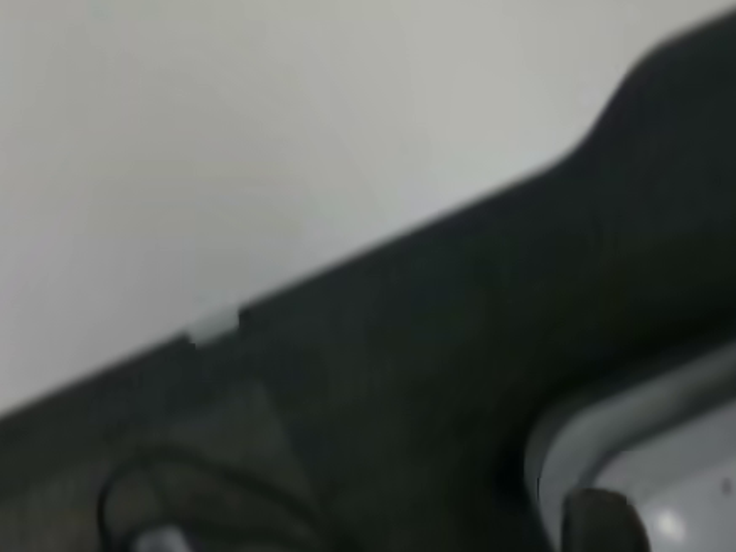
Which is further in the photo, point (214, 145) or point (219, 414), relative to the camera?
point (219, 414)

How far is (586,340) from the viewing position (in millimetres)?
1078

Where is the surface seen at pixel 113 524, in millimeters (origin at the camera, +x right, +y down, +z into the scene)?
(-261, 256, 1069)

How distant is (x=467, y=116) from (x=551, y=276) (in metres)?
0.677

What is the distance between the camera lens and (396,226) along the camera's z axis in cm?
42.4

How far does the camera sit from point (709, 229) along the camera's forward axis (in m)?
1.096

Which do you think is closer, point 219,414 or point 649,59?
point 649,59

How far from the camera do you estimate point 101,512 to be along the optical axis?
106.5 cm

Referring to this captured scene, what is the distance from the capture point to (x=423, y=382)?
1071mm

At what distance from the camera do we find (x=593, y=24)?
1.377 feet

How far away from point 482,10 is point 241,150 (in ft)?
0.368

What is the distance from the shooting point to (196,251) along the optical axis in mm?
425

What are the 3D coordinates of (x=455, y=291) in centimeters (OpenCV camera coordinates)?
(9.1, 1.7, 107.2)

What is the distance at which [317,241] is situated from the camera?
42.4 cm

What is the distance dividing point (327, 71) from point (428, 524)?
737mm

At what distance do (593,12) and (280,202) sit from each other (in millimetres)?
148

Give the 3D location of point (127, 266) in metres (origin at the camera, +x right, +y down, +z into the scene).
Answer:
(-0.097, -0.003, 0.426)

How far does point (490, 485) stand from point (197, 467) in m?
0.305

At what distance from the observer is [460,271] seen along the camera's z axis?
1.072 metres

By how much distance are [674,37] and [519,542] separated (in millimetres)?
754

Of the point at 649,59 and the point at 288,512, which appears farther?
the point at 288,512
